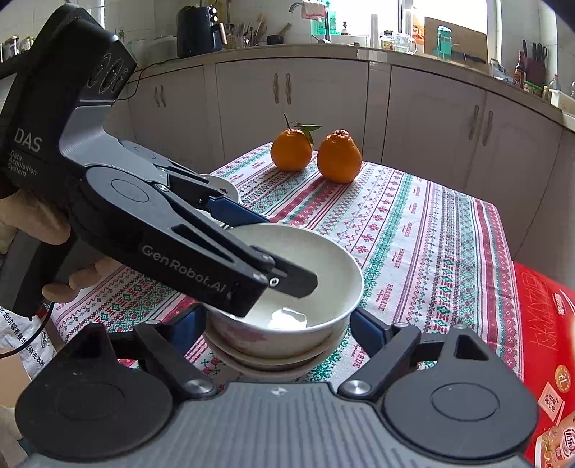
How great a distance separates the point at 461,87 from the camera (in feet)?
2.201

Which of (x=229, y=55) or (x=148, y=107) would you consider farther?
(x=148, y=107)

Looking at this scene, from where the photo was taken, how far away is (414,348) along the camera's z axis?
8.0 cm

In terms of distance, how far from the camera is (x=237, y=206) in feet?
0.656

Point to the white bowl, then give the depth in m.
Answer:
(316,259), 0.189 m

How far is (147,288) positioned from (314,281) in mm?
220

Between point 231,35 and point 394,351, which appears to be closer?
point 394,351

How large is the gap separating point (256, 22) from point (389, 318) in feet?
5.777

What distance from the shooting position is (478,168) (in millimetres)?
809

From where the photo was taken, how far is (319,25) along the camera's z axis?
3.683ft

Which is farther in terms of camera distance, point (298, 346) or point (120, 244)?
point (298, 346)

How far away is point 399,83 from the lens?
31.33 inches

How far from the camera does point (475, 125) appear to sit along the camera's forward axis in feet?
2.380

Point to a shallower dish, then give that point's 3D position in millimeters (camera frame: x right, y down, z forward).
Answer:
(273, 360), at (-3, 61, 136)

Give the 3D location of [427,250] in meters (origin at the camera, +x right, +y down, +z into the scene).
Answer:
(0.203, 0.004, 0.325)

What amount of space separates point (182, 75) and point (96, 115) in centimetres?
147.2

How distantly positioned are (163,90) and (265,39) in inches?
27.70

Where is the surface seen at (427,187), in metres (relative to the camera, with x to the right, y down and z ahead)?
(0.297, -0.118, 0.466)

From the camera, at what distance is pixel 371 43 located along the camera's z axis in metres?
1.035
